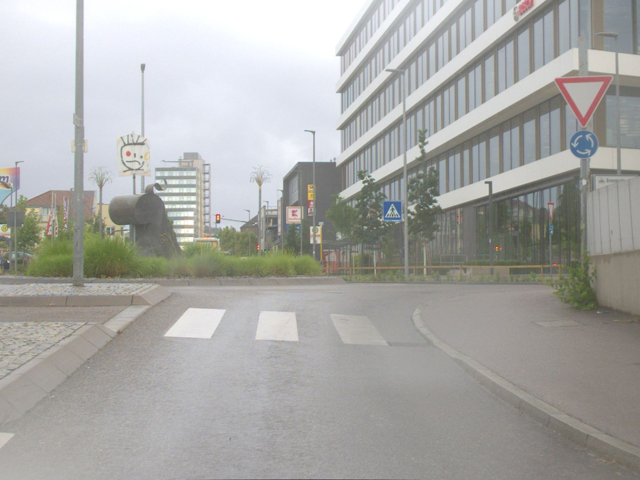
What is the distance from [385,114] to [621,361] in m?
39.3

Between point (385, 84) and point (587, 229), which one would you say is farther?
point (385, 84)

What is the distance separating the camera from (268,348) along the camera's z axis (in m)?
14.5

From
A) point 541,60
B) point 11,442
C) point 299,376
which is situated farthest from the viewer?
point 299,376

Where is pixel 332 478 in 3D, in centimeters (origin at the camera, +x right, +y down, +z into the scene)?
(7, 138, 799)

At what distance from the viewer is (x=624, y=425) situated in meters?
9.58

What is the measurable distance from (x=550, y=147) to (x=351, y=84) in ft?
134

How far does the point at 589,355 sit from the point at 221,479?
6.90 metres

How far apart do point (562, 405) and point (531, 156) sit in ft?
8.06

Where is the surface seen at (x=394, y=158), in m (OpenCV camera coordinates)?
(2.87, -3.12, 52.80)

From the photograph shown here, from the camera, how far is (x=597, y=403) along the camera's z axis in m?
10.6

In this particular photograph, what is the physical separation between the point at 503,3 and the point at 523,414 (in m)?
3.64

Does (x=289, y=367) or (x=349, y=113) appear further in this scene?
(x=349, y=113)

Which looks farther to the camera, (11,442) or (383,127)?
(383,127)

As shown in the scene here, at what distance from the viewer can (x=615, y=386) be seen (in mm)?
11661

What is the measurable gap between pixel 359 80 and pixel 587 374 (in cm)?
4088

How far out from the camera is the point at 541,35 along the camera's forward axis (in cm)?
1188

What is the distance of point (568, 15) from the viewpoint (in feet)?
39.1

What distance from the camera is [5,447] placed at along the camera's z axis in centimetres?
874

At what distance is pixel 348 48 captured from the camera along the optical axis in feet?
172

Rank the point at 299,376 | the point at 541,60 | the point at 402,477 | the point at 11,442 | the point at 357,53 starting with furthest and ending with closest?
the point at 357,53 → the point at 299,376 → the point at 541,60 → the point at 11,442 → the point at 402,477

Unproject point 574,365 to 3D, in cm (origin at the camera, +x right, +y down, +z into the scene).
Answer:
(243, 119, 1314)

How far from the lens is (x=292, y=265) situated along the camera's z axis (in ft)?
113
